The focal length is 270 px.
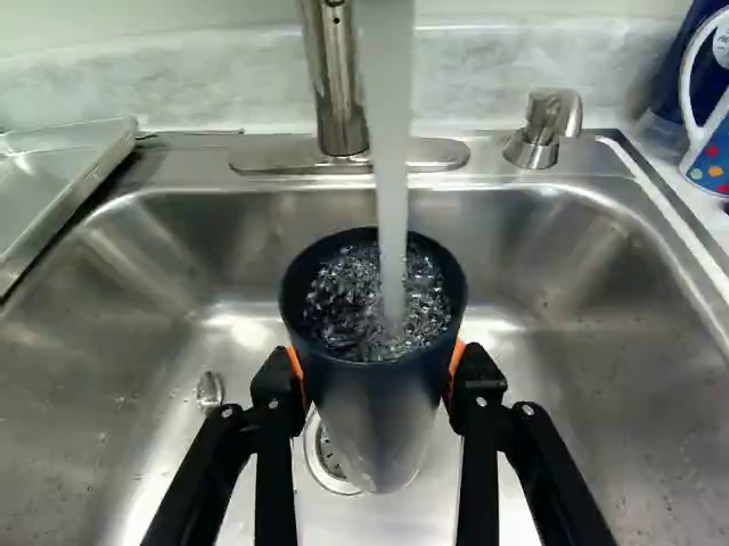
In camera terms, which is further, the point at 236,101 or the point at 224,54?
the point at 236,101

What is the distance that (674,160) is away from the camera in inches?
11.20

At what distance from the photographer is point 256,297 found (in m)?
0.413

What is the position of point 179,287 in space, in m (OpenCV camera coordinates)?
(-0.267, 0.005, 0.371)

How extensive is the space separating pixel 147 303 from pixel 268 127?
0.270m

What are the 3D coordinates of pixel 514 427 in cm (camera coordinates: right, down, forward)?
(5.9, 6.1, 11.6)

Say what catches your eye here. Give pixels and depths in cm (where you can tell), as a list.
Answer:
- water [342,303]
- cup [375,411]
- steel sink [603,365]: 27.7 cm

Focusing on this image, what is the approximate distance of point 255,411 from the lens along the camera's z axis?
122mm

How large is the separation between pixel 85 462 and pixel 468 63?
0.581 m

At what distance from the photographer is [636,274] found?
0.787 ft

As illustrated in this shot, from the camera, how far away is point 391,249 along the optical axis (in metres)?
0.101

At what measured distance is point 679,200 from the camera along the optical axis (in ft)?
0.816

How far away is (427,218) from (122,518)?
1.538 feet

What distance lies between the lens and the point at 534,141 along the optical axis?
0.893ft

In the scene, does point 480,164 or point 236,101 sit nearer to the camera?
point 480,164

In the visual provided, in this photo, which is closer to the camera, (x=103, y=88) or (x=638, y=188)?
(x=638, y=188)

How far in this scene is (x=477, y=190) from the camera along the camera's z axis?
275 millimetres

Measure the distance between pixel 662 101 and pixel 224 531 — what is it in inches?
26.06
